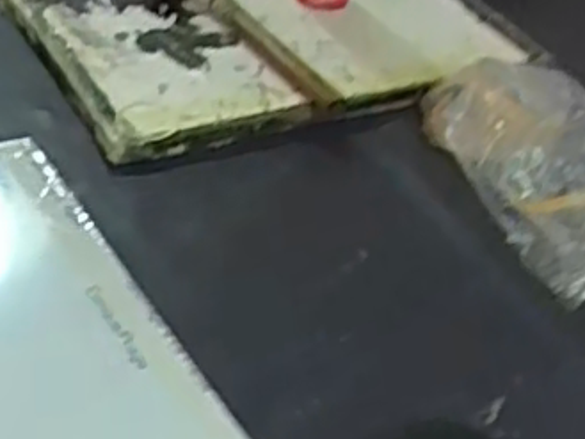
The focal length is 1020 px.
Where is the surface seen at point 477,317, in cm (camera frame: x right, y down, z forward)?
(12.8, 6.8, 72.2)

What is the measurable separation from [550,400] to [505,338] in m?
0.056

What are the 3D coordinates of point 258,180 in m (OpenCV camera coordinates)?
(-0.028, -0.032, 0.845)

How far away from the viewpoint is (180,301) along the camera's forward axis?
0.688 meters

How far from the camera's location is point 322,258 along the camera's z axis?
0.760 m

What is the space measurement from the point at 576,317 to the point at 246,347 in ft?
0.797

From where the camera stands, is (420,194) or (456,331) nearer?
(456,331)

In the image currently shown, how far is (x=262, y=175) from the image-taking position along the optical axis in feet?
2.791

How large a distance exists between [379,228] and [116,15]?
34.7cm

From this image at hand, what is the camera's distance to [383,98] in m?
0.933

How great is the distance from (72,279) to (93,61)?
0.260 metres

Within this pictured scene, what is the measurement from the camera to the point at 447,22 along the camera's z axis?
1.056 metres

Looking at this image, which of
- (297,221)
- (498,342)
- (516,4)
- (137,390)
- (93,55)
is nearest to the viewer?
(137,390)

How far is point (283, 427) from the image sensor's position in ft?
2.096

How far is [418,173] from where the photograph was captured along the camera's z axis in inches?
34.21

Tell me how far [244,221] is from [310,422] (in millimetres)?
202

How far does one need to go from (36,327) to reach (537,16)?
0.909 metres

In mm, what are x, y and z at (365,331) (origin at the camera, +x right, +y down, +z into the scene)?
(49, 77, 700)

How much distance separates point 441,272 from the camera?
2.477ft

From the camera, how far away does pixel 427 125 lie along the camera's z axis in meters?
0.887

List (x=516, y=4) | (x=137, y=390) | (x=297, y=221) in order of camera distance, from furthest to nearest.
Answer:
(x=516, y=4) > (x=297, y=221) > (x=137, y=390)

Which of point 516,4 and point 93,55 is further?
point 516,4

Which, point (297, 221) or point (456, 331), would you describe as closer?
point (456, 331)
